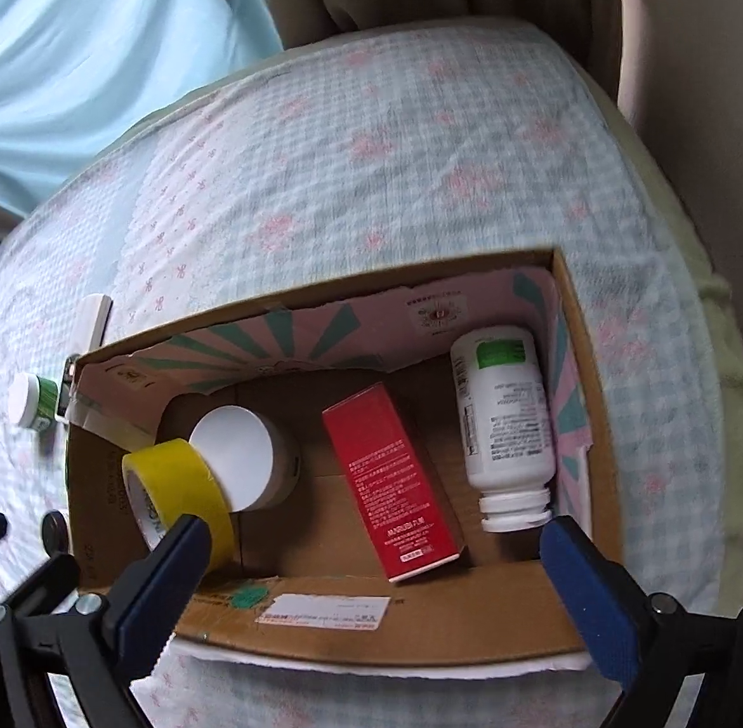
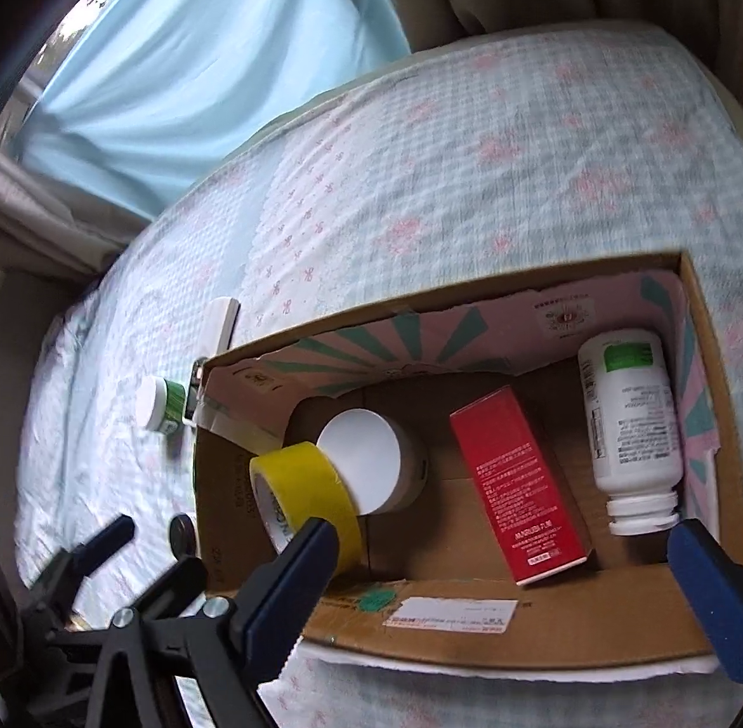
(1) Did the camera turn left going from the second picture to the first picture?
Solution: no
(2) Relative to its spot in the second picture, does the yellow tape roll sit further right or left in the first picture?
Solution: left
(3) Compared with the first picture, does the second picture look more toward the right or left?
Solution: left
